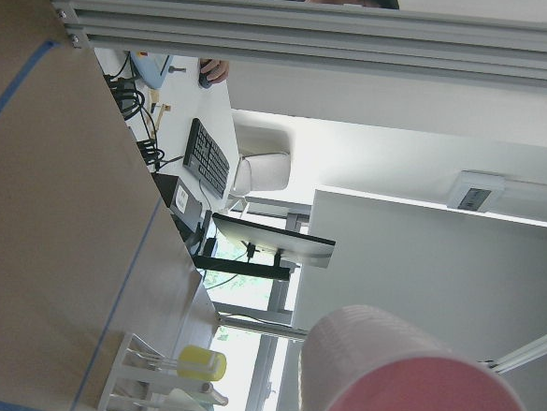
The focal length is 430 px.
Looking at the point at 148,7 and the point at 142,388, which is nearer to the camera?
the point at 148,7

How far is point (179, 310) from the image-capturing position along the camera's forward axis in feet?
3.456

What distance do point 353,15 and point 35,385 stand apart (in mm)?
559

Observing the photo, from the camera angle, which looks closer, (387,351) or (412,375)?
(387,351)

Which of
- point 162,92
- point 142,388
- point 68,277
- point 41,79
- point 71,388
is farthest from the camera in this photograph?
point 162,92

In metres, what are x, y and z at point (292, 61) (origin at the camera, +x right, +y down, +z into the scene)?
(0.020, -0.153, 0.462)

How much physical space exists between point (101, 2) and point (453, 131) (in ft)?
7.091

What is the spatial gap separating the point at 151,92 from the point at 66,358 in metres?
0.571

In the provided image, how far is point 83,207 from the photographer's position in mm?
581

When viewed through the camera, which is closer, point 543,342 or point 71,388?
point 71,388

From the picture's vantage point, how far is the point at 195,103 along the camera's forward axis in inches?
48.50

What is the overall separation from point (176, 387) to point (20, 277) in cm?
34.3

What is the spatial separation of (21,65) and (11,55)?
16 mm

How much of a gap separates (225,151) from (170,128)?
53.9cm

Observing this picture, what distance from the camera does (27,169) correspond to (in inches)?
18.30

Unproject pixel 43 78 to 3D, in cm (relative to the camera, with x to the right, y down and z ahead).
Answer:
(-24.7, -13.7, 46.7)

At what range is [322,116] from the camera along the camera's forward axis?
93.79 inches

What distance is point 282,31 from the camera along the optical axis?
1.427ft

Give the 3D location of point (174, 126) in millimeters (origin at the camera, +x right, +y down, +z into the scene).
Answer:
(-251, -199, 1104)

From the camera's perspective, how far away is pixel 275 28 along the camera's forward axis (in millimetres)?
436

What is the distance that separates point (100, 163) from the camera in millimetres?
603

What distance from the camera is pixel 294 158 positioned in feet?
9.005

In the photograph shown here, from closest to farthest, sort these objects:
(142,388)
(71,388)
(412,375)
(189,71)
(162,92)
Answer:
(412,375) < (71,388) < (142,388) < (162,92) < (189,71)
